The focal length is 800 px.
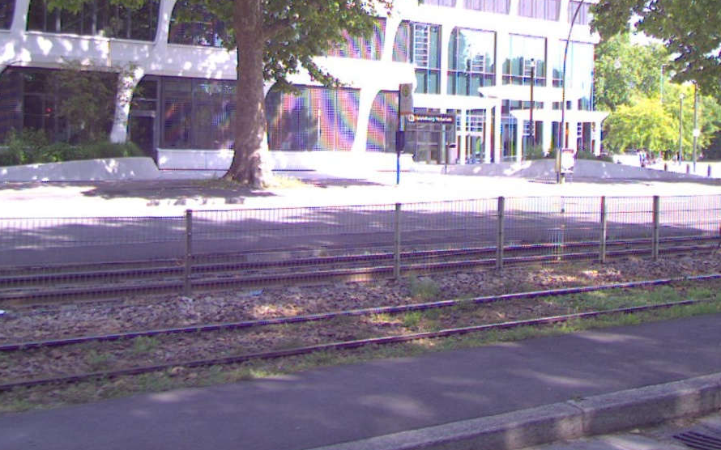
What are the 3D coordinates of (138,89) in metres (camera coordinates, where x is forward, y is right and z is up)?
(27.68, -7.82, 4.60)

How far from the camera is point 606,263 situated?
33.5 feet

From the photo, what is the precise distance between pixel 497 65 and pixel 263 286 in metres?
61.3

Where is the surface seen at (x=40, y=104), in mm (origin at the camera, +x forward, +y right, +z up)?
(31930, -13033, 4718)

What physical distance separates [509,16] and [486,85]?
40.5ft

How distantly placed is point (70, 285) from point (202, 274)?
1.42 meters

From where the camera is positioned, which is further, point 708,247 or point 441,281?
point 708,247

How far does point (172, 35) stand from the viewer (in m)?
34.6

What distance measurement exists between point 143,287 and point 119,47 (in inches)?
1053

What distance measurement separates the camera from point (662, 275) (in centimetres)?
981

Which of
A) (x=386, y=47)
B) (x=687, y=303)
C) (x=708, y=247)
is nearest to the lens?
(x=687, y=303)

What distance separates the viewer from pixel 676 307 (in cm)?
769

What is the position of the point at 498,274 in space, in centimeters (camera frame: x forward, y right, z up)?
(922, 158, -54)

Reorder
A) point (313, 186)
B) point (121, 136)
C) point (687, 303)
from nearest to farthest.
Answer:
1. point (687, 303)
2. point (313, 186)
3. point (121, 136)

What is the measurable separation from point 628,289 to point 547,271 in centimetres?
112

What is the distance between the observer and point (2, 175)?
23656 millimetres

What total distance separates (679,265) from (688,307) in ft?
11.2

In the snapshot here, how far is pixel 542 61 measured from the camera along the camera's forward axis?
70.4m

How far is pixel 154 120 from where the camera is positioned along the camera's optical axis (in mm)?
34363

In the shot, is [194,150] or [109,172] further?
[194,150]

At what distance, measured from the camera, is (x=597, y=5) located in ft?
121

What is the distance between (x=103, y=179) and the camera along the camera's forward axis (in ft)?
74.8

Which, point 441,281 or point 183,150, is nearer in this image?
point 441,281
